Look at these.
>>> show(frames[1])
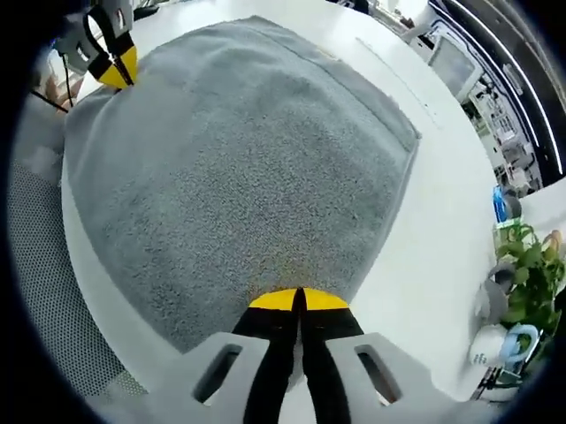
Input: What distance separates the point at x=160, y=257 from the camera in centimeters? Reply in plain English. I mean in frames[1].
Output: Close to 8.8 centimeters.
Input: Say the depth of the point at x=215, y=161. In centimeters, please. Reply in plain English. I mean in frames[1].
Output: Roughly 11.6 centimeters.
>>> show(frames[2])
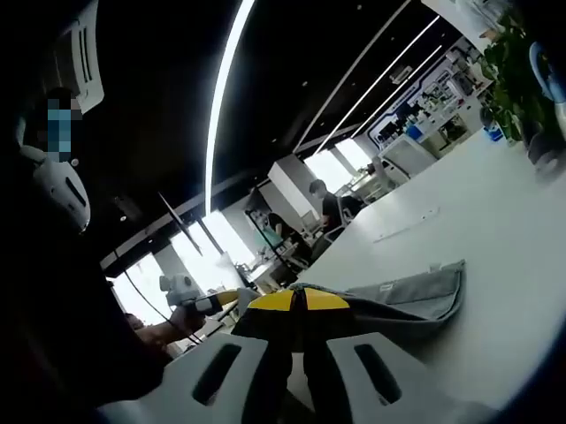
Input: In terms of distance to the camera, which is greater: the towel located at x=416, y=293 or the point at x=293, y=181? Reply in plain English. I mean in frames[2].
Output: the point at x=293, y=181
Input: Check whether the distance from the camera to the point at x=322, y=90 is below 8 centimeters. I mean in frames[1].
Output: no
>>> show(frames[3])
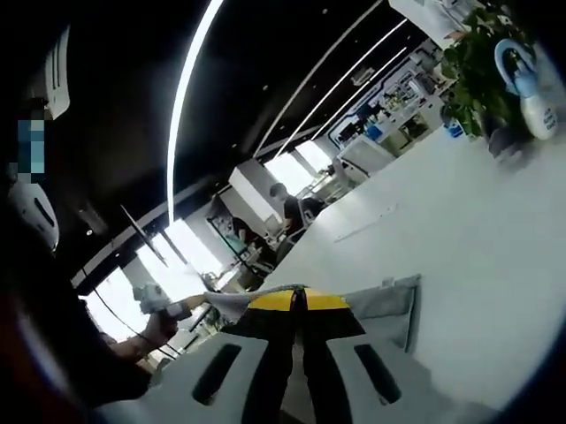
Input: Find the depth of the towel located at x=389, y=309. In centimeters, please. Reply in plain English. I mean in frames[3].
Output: It's roughly 24.3 centimeters from the lens.
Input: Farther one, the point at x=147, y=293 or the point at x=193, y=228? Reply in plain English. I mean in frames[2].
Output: Farther: the point at x=193, y=228
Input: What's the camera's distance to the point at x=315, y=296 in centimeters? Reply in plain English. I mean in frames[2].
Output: I'd estimate 9.6 centimeters.
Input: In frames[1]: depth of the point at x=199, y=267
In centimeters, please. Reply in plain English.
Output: About 9.6 centimeters.
